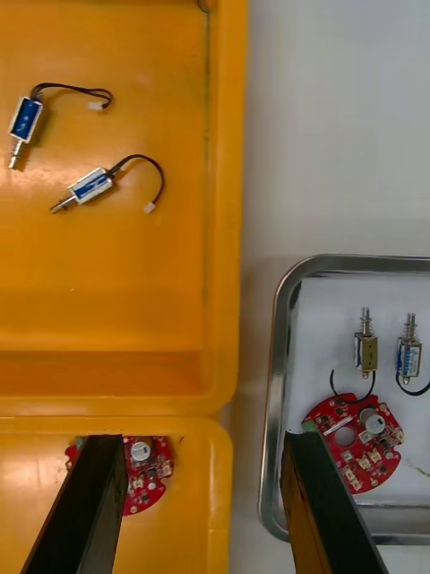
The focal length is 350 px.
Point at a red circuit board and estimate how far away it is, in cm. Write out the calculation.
Position in the image: (366, 461)
Edges: (332, 397), (388, 476)
Span in pixels = sqrt((388 - 332)^2 + (476 - 397)^2) = 97 px
Real span: about 8.8 cm
Distance = focal length * real span / span in pixels = 350 * 8.8 / 97 = 31.8 cm
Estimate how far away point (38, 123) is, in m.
0.256
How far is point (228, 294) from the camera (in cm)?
22.6
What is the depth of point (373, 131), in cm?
27.3
